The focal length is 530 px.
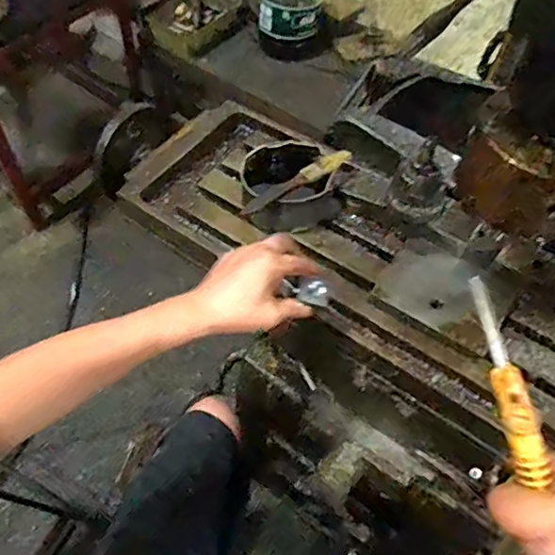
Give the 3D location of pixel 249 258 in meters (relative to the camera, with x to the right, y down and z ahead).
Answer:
(-0.028, -0.016, 0.471)

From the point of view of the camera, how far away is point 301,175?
0.622 meters

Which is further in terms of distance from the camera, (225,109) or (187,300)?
(225,109)

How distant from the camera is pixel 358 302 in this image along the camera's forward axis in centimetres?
58.8

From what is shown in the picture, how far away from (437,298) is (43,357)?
15.69 inches

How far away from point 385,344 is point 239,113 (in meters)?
0.411

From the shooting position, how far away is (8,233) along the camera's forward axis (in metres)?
1.689

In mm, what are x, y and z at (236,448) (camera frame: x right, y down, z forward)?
(-60, 239, 727)

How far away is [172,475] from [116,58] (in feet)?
7.052

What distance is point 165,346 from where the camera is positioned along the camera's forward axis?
43.7 cm

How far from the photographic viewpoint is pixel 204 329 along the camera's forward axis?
44.6 centimetres

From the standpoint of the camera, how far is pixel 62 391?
40.2 cm

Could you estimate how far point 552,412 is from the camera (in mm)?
534

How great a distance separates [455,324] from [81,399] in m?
0.377

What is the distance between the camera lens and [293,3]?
5.058ft

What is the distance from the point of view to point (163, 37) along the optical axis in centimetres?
162.9

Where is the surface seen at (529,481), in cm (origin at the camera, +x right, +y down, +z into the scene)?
(16.7, 13.8, 37.1)

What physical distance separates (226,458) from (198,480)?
0.164ft

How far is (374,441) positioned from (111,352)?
1.296 ft
